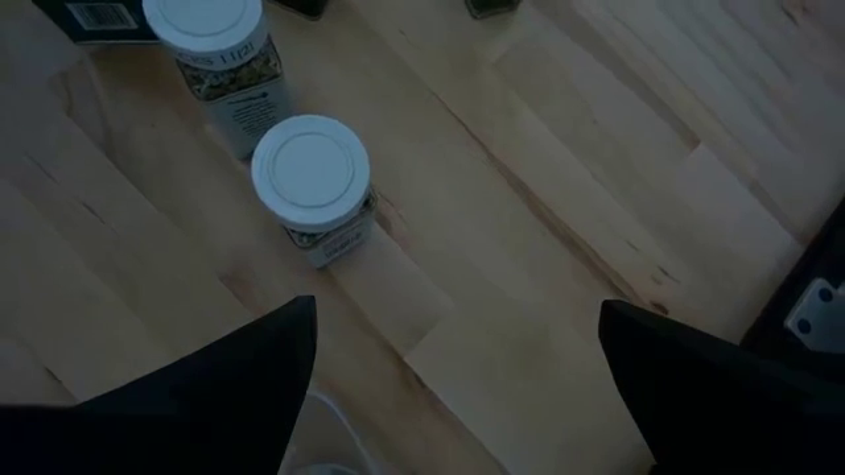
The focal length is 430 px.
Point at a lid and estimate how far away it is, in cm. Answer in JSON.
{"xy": [309, 158], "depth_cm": 16.5}
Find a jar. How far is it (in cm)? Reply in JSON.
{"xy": [213, 32], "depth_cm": 16.8}
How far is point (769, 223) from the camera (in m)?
0.327
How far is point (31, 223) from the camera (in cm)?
23.9
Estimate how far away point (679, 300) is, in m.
0.301
